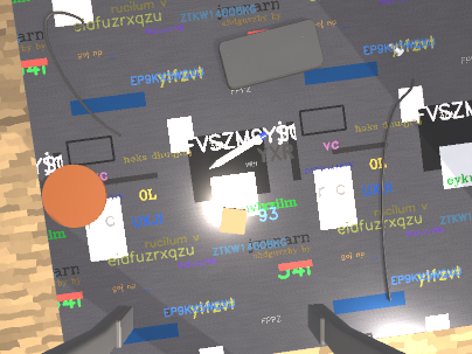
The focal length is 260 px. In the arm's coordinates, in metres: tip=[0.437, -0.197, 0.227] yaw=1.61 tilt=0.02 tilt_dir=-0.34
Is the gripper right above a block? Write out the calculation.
Block: at (233, 220)
Going straight down, the gripper lands at: (222, 236)
Gap right in the image: about 0.016 m
Gap up in the image: about 0.028 m
Image right, in the arm's axes = (cos(yaw), sin(yaw)) = (cos(1.61), sin(1.61)) = (-0.039, 0.999)
Image up, in the arm's axes = (-sin(yaw), cos(yaw)) = (-0.999, -0.039)
Move = gap right * image right + gap up * image up = 0.016 * (-0.039, 0.999) + 0.028 * (-0.999, -0.039) = (-0.029, 0.015) m
New position = tip + move = (0.437, -0.197) + (-0.029, 0.015) = (0.408, -0.182) m
Distance to move = sqrt((-0.029)^2 + 0.015^2) = 0.033 m
Lined up (within 0.02 m)? 0.033 >= 0.02, so no
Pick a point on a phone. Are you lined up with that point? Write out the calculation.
Phone: at (271, 54)
Going straight down, the gripper lands at: (222, 236)
Gap right in the image: about 0.076 m
Gap up in the image: about 0.277 m
Image right, in the arm's axes = (cos(yaw), sin(yaw)) = (cos(1.61), sin(1.61)) = (-0.039, 0.999)
Image up, in the arm's axes = (-sin(yaw), cos(yaw)) = (-0.999, -0.039)
Move = gap right * image right + gap up * image up = 0.076 * (-0.039, 0.999) + 0.277 * (-0.999, -0.039) = (-0.280, 0.065) m
New position = tip + move = (0.437, -0.197) + (-0.280, 0.065) = (0.157, -0.132) m
Distance to move = sqrt((-0.280)^2 + 0.065^2) = 0.287 m
Lined up (within 0.02 m)? 0.287 >= 0.02, so no
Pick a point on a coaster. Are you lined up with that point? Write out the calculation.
Coaster: at (74, 195)
Going straight down, the gripper lands at: (222, 236)
Gap right in the image: about -0.227 m
Gap up in the image: about 0.065 m
Image right, in the arm's axes = (cos(yaw), sin(yaw)) = (cos(1.61), sin(1.61)) = (-0.039, 0.999)
Image up, in the arm's axes = (-sin(yaw), cos(yaw)) = (-0.999, -0.039)
Move = gap right * image right + gap up * image up = -0.227 * (-0.039, 0.999) + 0.065 * (-0.999, -0.039) = (-0.056, -0.229) m
New position = tip + move = (0.437, -0.197) + (-0.056, -0.229) = (0.381, -0.426) m
Distance to move = sqrt((-0.056)^2 + (-0.229)^2) = 0.236 m
Lined up (within 0.02 m)? 0.236 >= 0.02, so no
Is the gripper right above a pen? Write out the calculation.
Pen: at (240, 150)
Going straight down, the gripper lands at: (222, 236)
Gap right in the image: about 0.028 m
Gap up in the image: about 0.133 m
Image right, in the arm's axes = (cos(yaw), sin(yaw)) = (cos(1.61), sin(1.61)) = (-0.039, 0.999)
Image up, in the arm's axes = (-sin(yaw), cos(yaw)) = (-0.999, -0.039)
Move = gap right * image right + gap up * image up = 0.028 * (-0.039, 0.999) + 0.133 * (-0.999, -0.039) = (-0.134, 0.023) m
New position = tip + move = (0.437, -0.197) + (-0.134, 0.023) = (0.303, -0.174) m
Distance to move = sqrt((-0.134)^2 + 0.023^2) = 0.136 m
Lined up (within 0.02 m)? 0.136 >= 0.02, so no
